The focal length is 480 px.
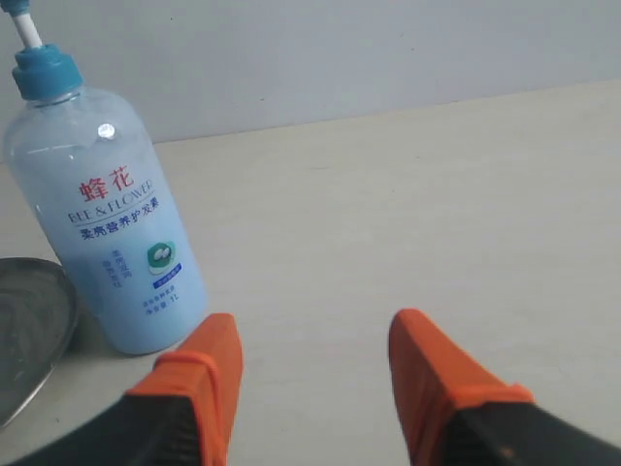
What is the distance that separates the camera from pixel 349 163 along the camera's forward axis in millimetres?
582

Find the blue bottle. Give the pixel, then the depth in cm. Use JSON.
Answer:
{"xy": [108, 223], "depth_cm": 29.9}

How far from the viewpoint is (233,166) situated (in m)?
0.622

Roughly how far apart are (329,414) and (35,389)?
22.5 centimetres

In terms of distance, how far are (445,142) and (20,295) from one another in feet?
1.598

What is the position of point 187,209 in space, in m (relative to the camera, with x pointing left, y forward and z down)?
(0.139, 0.549, -0.007)

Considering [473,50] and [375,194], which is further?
[473,50]

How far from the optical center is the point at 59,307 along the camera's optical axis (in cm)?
42.3

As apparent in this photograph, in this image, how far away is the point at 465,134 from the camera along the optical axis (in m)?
0.597

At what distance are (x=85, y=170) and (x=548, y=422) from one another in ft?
0.892

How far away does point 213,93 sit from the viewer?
675 mm

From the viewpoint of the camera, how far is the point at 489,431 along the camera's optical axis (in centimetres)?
6.8

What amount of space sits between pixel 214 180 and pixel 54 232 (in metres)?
0.298

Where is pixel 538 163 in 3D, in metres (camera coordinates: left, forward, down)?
(-0.246, 0.518, -0.056)

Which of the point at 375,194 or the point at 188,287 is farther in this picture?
the point at 375,194

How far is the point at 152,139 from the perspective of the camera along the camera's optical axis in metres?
0.718

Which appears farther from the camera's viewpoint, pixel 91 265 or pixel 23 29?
pixel 91 265

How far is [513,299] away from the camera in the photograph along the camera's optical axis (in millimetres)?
368
